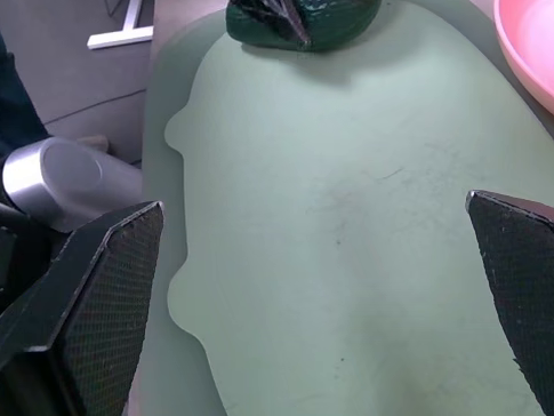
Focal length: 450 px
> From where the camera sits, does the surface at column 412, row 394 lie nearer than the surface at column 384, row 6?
yes
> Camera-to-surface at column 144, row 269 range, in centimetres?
8.8 cm
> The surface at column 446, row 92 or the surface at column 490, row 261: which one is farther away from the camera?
the surface at column 446, row 92
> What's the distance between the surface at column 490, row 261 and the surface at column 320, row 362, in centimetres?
8.8 cm
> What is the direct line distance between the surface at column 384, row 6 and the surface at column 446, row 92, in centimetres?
8.4 cm
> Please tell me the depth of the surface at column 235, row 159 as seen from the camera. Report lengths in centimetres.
22.3 cm
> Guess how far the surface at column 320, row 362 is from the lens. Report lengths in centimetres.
16.4 cm
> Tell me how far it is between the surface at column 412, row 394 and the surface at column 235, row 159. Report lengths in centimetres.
12.9 cm
